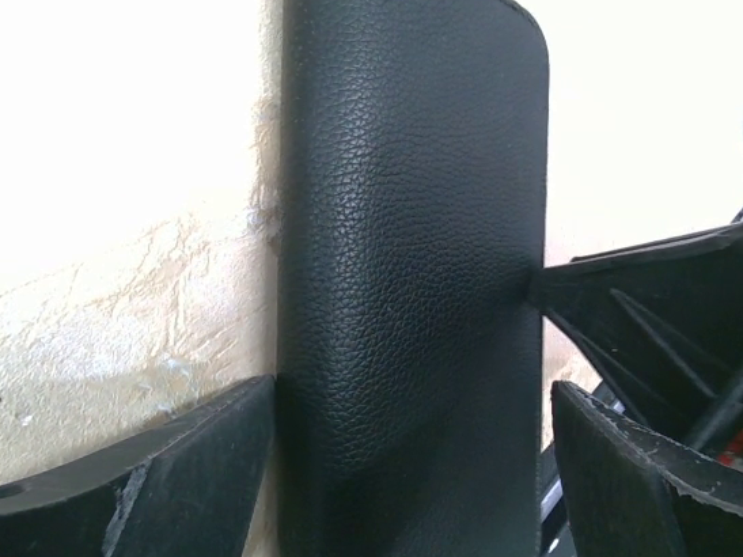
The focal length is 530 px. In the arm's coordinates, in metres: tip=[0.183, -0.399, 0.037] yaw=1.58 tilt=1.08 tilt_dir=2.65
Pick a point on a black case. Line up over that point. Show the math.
Black case: pixel (417, 78)
Spot straight below the gripper: (393, 394)
Gap right in the picture: about 0.004 m
Gap up in the picture: about 0.093 m
Picture right, in the arm's axes = (cos(yaw), sin(yaw)) = (cos(1.58), sin(1.58)) = (-0.009, 1.000)
Picture up, in the arm's axes = (-sin(yaw), cos(yaw)) = (-1.000, -0.009)
Move = gap right * picture right + gap up * picture up = 0.004 * (-0.009, 1.000) + 0.093 * (-1.000, -0.009) = (-0.093, 0.003) m
Goal = tip + move = (0.183, -0.399) + (-0.093, 0.003) = (0.090, -0.396) m
Distance to move = sqrt((-0.093)^2 + 0.003^2) = 0.093 m
Lined up before the move (within 0.02 m)? 0.093 >= 0.02, so no
